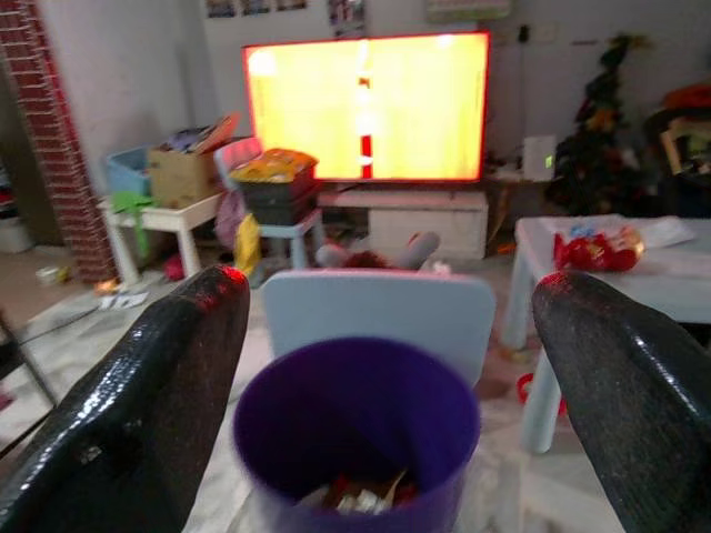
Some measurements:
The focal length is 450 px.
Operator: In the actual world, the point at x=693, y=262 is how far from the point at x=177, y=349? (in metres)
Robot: 1.275
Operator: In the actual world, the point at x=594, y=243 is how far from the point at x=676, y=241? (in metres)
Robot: 0.313
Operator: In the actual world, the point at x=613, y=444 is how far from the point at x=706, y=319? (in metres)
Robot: 1.067
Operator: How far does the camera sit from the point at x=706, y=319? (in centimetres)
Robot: 90.2
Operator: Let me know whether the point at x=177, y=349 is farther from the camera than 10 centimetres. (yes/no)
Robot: No.
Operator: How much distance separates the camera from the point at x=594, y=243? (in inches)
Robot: 39.9
